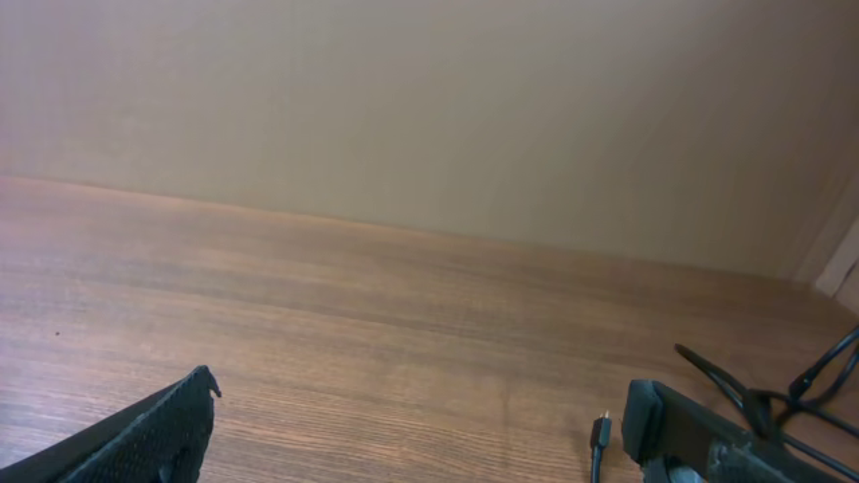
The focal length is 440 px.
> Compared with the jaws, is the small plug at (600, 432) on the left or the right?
right
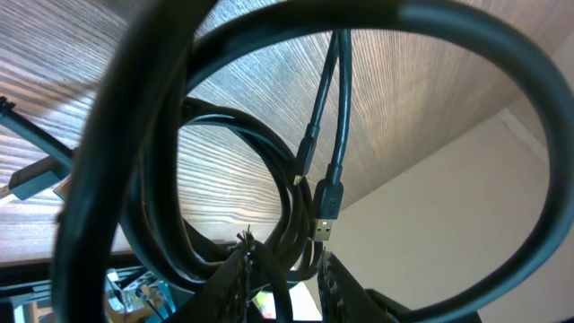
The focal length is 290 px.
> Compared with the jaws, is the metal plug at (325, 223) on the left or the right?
right
